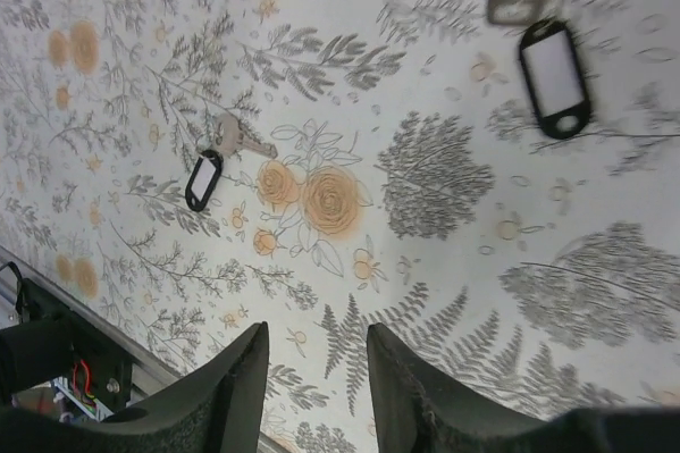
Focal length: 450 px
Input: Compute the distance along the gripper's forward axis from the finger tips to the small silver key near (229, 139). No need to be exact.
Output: Approx. 17cm.
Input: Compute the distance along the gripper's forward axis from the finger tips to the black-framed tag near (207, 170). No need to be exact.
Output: Approx. 17cm.
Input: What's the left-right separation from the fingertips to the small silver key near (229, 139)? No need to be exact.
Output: Left: 6cm.
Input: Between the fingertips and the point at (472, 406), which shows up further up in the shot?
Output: The fingertips.
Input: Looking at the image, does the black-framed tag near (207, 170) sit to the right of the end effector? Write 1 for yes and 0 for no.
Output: 0
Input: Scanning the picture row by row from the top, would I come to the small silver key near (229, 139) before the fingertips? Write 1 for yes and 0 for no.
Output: 1.
